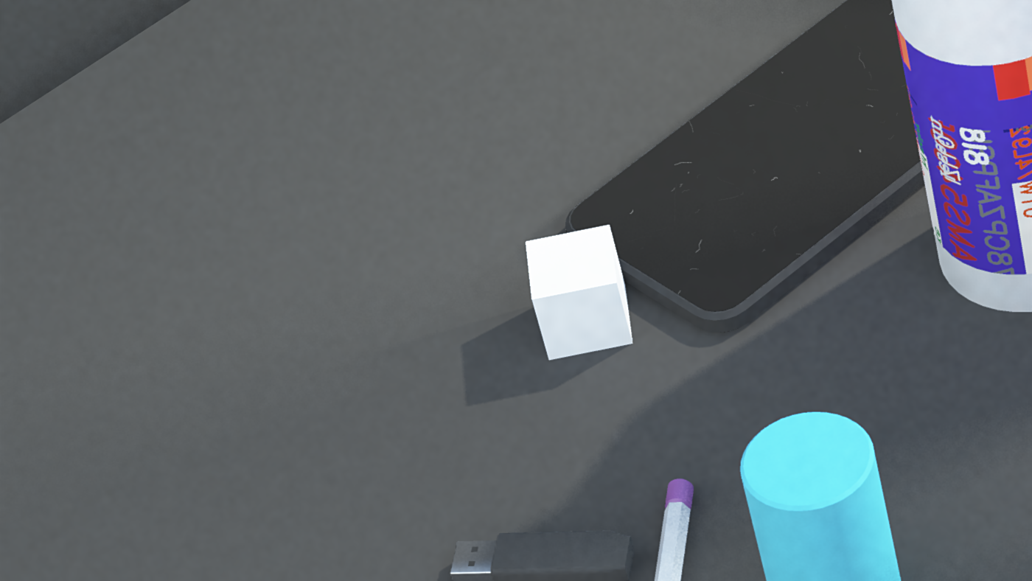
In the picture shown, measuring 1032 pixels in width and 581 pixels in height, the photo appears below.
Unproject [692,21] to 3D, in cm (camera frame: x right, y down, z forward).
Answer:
(5.6, -8.5, 125.0)

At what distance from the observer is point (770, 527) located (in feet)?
3.340

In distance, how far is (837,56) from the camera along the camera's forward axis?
121.0 centimetres

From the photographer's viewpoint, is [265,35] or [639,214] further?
[265,35]

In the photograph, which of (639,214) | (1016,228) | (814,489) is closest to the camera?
(814,489)

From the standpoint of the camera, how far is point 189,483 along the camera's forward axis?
1.146m

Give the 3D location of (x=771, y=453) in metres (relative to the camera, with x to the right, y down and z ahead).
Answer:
(0.066, 0.042, 1.023)

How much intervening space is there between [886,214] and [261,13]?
0.799 feet

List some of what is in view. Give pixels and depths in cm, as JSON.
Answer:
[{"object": "block", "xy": [579, 292], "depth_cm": 113.5}]

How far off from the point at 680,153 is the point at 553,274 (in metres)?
0.075

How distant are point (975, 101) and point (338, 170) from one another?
24.1 cm

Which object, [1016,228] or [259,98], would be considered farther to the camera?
[259,98]

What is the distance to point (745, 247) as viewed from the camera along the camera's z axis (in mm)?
1157

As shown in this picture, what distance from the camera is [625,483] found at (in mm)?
1110

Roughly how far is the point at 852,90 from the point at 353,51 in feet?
0.568

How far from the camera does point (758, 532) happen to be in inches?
40.44

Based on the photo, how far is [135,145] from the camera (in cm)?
126.2

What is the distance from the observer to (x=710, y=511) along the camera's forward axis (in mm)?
1095
